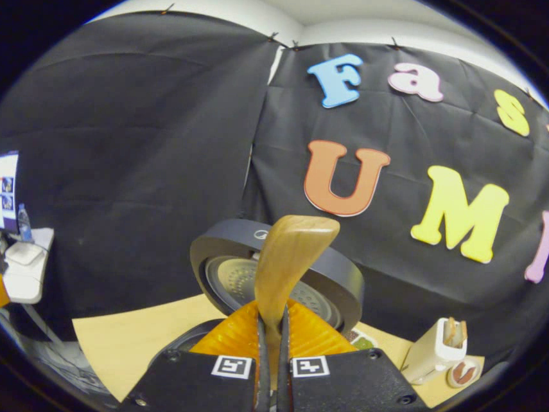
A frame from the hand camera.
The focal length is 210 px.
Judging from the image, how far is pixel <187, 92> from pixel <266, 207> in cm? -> 80.3 cm.
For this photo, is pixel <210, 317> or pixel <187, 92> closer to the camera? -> Pixel <210, 317>.
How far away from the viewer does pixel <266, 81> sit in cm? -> 92.5 cm.
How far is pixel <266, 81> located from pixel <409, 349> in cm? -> 146.7 cm.
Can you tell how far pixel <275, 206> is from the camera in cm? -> 88.3 cm.
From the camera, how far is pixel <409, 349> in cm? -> 39.7 cm.
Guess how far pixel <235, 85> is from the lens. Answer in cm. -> 82.9 cm.
